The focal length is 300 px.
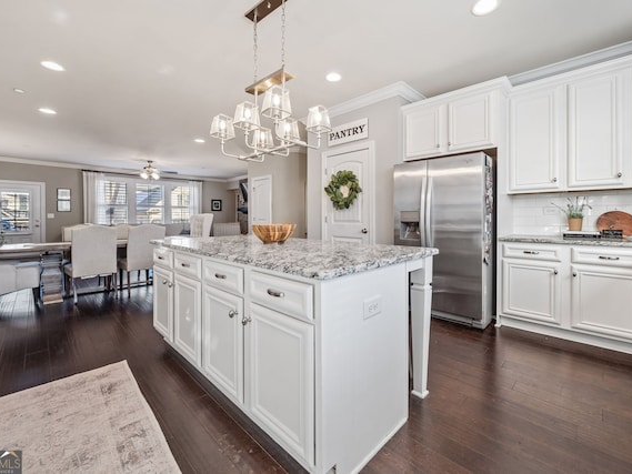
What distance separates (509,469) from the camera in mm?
1316

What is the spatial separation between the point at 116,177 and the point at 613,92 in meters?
10.1

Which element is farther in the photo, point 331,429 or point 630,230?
point 630,230

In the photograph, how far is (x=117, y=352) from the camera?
238 cm

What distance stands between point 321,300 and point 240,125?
1.61 metres

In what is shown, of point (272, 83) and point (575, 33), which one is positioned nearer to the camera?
point (272, 83)

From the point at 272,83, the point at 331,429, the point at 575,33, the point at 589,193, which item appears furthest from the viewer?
the point at 589,193

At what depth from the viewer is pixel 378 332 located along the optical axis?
139cm

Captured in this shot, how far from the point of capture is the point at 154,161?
7513 mm

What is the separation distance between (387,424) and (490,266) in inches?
89.3

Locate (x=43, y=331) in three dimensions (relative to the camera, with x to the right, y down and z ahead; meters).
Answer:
(-2.65, 0.92, 2.83)

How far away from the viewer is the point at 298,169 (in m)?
6.17

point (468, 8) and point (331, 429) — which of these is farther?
point (468, 8)

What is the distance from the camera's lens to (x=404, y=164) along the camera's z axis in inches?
129

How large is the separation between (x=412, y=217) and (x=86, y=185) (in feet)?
28.6

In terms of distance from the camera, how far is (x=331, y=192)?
3.91m

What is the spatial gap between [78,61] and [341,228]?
10.5ft

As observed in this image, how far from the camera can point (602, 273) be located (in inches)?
98.0

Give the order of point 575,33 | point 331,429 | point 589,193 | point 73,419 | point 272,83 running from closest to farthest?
1. point 331,429
2. point 73,419
3. point 272,83
4. point 575,33
5. point 589,193

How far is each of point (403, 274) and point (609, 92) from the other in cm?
265

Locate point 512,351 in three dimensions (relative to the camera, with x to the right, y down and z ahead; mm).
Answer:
(1603, 935, 2502)

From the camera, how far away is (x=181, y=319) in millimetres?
2075

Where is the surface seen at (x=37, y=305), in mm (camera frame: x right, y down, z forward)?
(-3504, 864, 3644)
